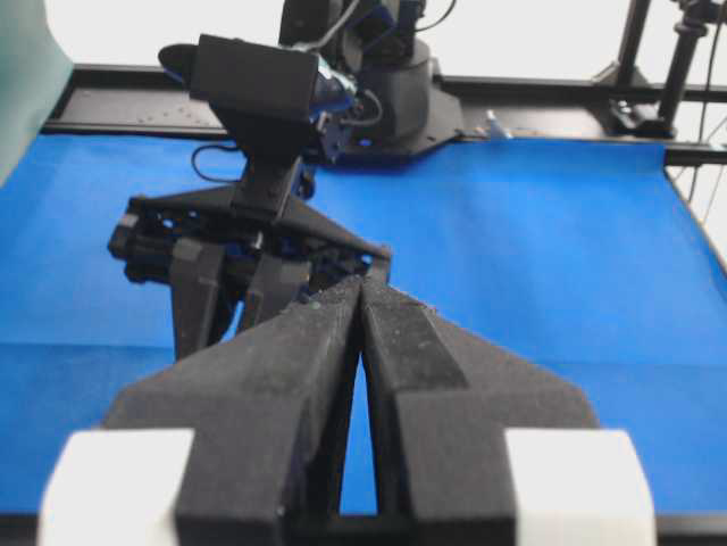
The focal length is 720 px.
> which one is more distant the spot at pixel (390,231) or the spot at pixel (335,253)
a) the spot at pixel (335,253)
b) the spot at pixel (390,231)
b
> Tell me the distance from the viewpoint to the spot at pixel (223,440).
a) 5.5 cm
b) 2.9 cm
a
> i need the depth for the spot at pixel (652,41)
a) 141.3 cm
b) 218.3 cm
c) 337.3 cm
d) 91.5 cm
d
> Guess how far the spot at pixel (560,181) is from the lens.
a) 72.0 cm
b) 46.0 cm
a
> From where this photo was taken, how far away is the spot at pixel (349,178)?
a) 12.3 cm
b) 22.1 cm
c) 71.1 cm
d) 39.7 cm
c
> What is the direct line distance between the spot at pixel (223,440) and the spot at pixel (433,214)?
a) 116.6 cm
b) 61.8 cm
b
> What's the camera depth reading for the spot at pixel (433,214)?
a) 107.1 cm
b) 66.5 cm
b
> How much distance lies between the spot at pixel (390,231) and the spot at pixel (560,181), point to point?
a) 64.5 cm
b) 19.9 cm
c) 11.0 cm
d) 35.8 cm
b
